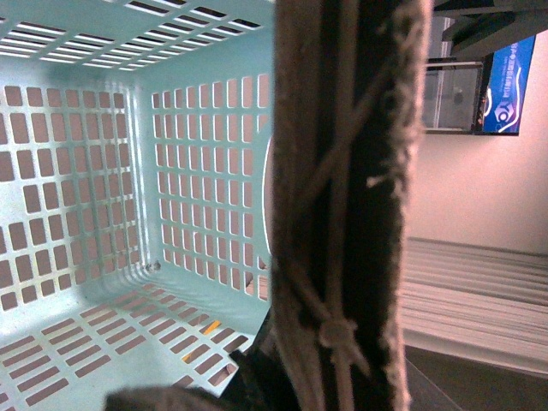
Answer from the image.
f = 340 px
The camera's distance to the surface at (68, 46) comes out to 8.5 in.
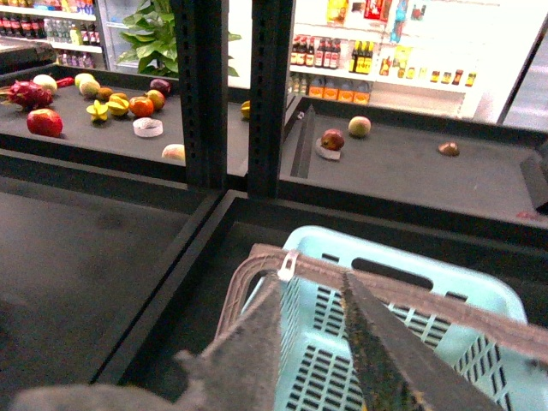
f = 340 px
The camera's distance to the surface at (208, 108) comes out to 28.5 in.
